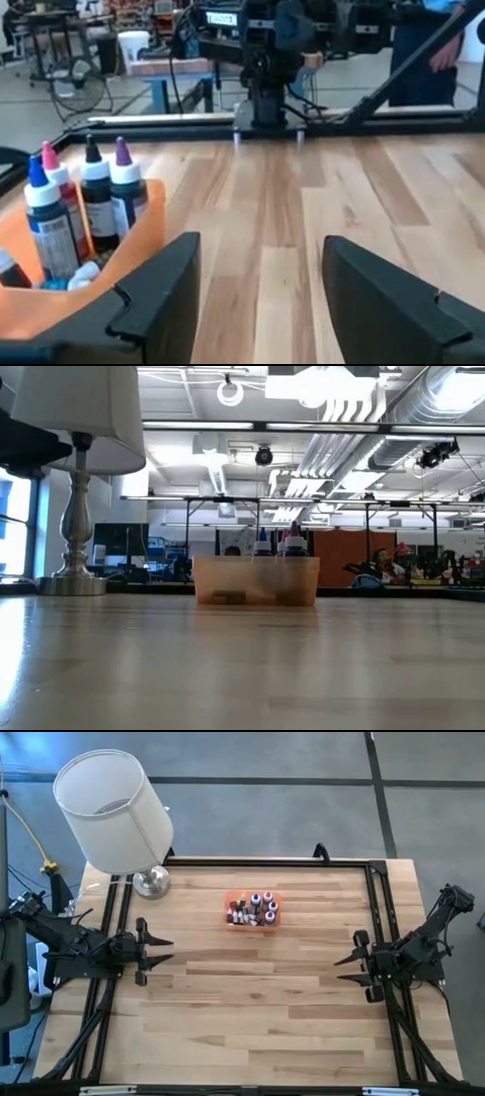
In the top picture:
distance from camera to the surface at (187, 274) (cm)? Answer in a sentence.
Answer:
From the viewpoint of this photo, the surface at (187, 274) is 8.2 cm away.
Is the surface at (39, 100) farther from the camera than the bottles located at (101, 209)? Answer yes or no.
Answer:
Yes
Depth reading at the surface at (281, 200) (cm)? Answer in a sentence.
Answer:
The surface at (281, 200) has a depth from the camera of 53.4 cm.
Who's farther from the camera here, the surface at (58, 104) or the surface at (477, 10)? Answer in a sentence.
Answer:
Between the surface at (58, 104) and the surface at (477, 10), the more distant from the lens is the surface at (58, 104).
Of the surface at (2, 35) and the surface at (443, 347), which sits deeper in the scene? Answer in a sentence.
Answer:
Looking at the surface at (2, 35) and the surface at (443, 347), the one further back is the surface at (2, 35).
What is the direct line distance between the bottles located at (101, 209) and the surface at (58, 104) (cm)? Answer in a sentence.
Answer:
distance from the bottles located at (101, 209) to the surface at (58, 104) is roughly 390.1 cm
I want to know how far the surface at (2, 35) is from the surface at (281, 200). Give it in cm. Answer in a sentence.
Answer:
As the crow flies, the surface at (2, 35) to the surface at (281, 200) is 496.9 cm.
